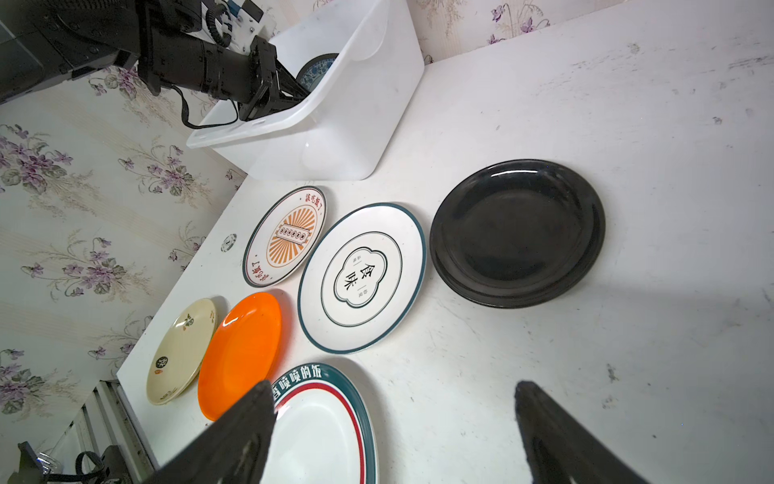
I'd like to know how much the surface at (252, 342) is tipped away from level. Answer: 4°
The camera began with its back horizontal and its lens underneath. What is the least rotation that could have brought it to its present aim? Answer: 45°
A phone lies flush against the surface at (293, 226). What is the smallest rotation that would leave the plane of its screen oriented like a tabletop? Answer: 2°
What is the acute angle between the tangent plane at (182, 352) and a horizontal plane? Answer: 4°
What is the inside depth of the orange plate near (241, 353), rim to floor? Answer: 0.011 m
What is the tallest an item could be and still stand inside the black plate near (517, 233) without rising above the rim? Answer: 0.017 m
